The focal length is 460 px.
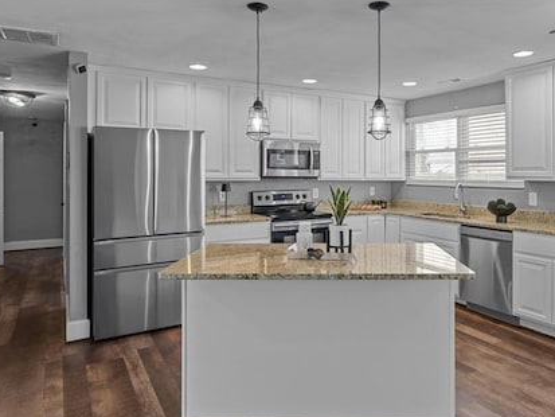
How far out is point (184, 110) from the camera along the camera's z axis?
489 centimetres

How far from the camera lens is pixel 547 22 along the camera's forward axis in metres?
2.91

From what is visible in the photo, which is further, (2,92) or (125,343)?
(2,92)

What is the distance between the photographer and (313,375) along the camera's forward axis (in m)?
2.65

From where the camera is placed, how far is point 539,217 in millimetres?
4385

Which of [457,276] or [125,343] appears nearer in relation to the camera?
[457,276]

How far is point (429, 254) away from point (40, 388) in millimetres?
2672

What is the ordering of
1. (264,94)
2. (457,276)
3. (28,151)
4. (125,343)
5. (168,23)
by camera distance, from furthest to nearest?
(28,151) > (264,94) > (125,343) > (168,23) > (457,276)

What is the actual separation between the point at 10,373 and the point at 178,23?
2.72m

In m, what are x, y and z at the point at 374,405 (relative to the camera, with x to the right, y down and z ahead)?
(0.55, 1.09, 2.61)

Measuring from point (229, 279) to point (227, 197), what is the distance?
3.06 meters

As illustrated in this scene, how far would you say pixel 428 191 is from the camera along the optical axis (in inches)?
231

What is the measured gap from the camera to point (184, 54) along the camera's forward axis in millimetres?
4053

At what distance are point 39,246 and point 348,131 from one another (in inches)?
255

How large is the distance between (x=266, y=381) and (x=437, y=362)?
96 centimetres

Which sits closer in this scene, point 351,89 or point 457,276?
point 457,276

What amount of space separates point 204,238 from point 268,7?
244cm

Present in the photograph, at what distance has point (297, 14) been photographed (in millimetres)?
2934

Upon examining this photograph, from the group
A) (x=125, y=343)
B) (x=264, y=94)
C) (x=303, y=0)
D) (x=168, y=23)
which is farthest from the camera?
(x=264, y=94)

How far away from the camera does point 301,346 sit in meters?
2.64

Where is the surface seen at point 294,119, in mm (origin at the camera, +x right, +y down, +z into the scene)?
(218, -1065, 5451)

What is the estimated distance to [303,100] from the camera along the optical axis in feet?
18.0

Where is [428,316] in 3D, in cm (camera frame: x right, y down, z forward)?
(84, 60, 254)
